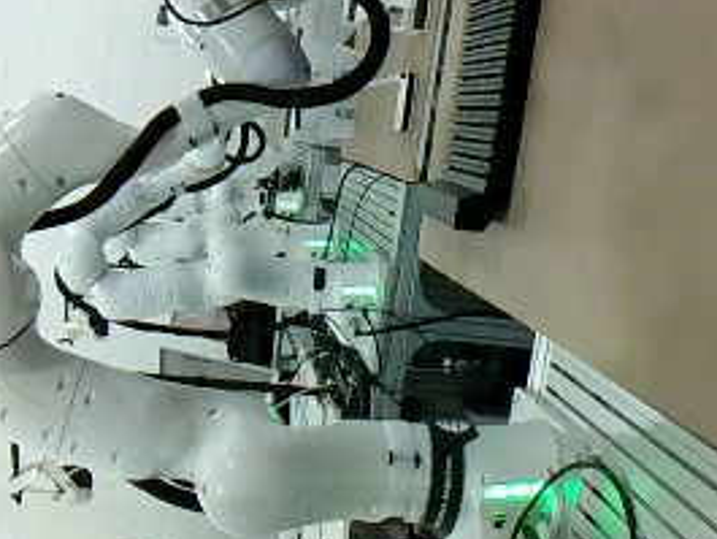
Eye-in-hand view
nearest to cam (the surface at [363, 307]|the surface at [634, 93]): The surface at [634, 93]
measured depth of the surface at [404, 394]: 88.6 in
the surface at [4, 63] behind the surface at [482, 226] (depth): 149.2 in
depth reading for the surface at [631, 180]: 24.8 in
